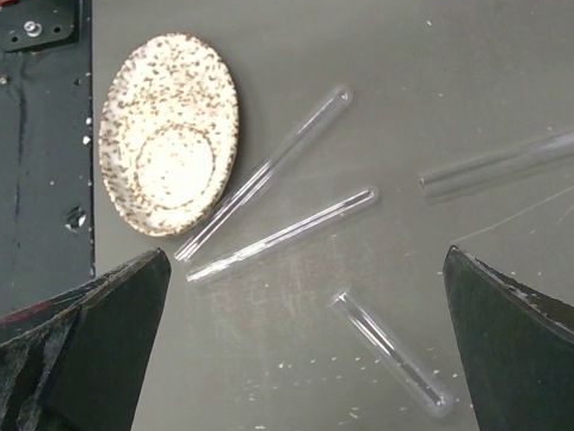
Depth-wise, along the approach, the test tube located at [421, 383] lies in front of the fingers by 2.2 cm.
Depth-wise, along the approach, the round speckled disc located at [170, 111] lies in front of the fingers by 21.4 cm.
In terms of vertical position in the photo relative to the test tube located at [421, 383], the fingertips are further up.
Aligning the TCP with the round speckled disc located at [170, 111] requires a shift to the left.
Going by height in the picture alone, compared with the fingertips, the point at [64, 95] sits higher.
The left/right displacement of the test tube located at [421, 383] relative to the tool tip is 7.2 cm right.
